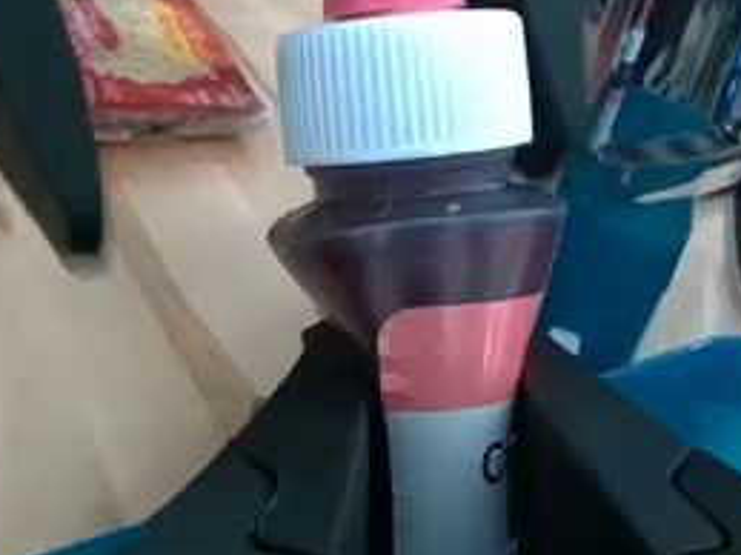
To make the red food packet @ <161, 75> bump the white cap @ <404, 84> by a sideways shove, should the shove go rightward or leftward, as the camera sees it?
rightward
If I push the red food packet @ <161, 75> from its left side, will it move toward the centre or away from the centre of the photo?
toward the centre
